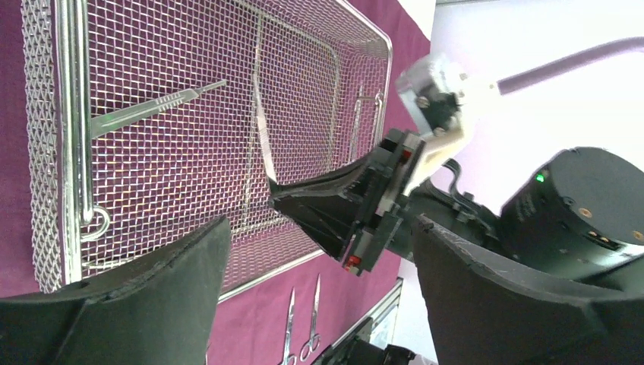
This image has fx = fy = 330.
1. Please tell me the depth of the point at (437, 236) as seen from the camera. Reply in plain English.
Relative to the camera, the point at (437, 236) sits at a depth of 11.4 cm.
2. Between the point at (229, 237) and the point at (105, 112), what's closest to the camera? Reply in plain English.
In the depth comparison of the point at (229, 237) and the point at (105, 112), the closer one is the point at (229, 237).
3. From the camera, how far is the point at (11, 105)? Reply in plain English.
The range from the camera to the point at (11, 105) is 17.1 cm.
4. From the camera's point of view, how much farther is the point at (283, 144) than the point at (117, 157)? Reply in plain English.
The difference in camera distance, the point at (283, 144) minus the point at (117, 157), is 14.5 cm.
